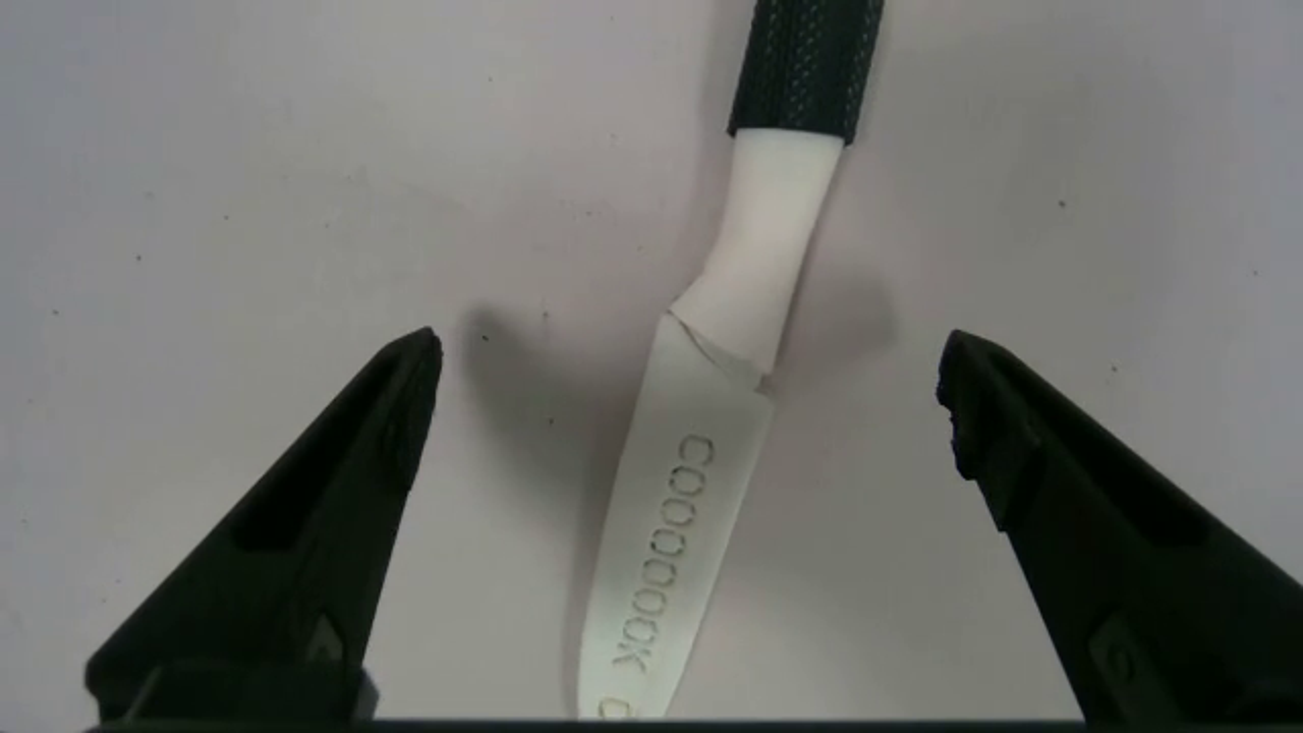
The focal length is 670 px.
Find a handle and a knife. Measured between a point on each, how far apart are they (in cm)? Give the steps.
Handle: pixel (811, 39), depth ≈ 11.5 cm
Knife: pixel (703, 410), depth ≈ 13.0 cm
Difference across the image ≈ 6.8 cm
Depth difference = 13.0 - 11.5 = 1.5 cm
Total distance = sqrt(difference across the image^2 + depth difference^2) = sqrt(6.8^2 + 1.5^2) = 7.0 cm
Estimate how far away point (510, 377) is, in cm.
13.6
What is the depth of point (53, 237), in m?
0.13
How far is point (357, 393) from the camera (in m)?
0.10
